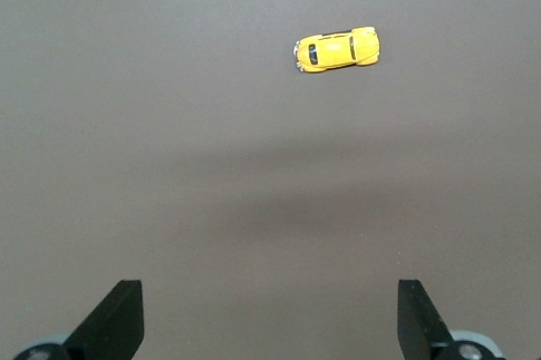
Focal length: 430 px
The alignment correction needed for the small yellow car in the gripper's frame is 5.4 centimetres to the right and 12.0 centimetres up.
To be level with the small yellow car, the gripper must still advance 40.3 centimetres.
